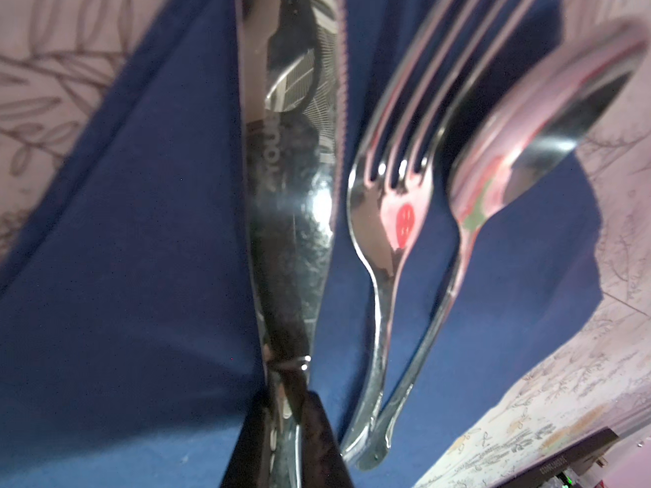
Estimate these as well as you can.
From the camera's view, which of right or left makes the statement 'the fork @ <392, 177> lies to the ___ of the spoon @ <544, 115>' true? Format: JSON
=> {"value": "left"}
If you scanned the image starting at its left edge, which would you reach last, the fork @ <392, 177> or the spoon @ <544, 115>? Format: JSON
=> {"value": "the spoon"}
